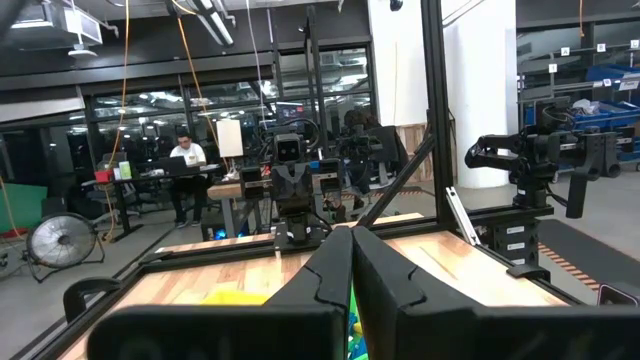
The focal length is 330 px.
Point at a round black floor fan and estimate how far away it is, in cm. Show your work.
Position in the image: (63, 238)
Opposite edges: (52, 215), (69, 266)
Apparent span = √((69 - 52)² + (266 - 215)²) = 54 px
True span ≈ 52.6 cm
Depth = focal length · true span / apparent span = 330 · 52.6 / 54 = 321.4 cm
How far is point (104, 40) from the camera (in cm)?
399.2
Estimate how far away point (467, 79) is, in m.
3.908
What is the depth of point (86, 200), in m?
4.174
